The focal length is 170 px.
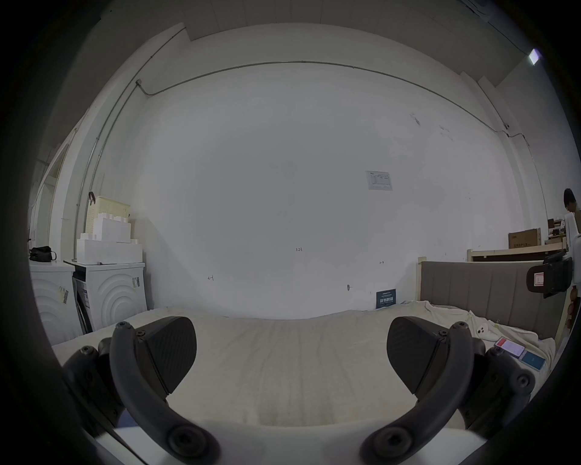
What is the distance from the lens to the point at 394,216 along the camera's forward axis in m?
1.179

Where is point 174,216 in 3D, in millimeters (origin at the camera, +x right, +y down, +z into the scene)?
(-934, -131, 1183)

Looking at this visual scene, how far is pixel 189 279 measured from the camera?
112.8 centimetres

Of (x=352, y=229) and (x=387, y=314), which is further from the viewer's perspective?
(x=352, y=229)

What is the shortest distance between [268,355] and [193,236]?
3.229ft

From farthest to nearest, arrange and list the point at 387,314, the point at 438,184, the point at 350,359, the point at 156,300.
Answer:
the point at 438,184
the point at 156,300
the point at 387,314
the point at 350,359

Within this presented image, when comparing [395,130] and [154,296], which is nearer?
[154,296]

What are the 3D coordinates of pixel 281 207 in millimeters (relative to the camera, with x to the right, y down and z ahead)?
(-64, -175, 1184)

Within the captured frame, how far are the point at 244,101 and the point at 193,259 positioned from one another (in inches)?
58.85

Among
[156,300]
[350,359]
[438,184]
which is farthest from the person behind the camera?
[438,184]

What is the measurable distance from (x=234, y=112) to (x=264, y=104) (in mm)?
279

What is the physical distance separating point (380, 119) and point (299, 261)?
5.031ft

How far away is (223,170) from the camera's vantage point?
121.4 centimetres

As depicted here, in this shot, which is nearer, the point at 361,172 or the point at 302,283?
the point at 302,283

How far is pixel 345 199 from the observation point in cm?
119.4

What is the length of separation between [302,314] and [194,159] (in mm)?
1493

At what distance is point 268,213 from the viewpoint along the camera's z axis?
1179mm

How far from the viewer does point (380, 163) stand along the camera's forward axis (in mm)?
1230

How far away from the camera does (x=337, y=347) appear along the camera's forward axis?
24.55 inches

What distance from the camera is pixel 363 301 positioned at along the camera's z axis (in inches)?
43.42

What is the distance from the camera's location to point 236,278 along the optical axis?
1.127m

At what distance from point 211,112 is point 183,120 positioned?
1.057 feet

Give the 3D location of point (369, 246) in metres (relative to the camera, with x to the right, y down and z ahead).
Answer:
(0.572, 0.098, 1.153)
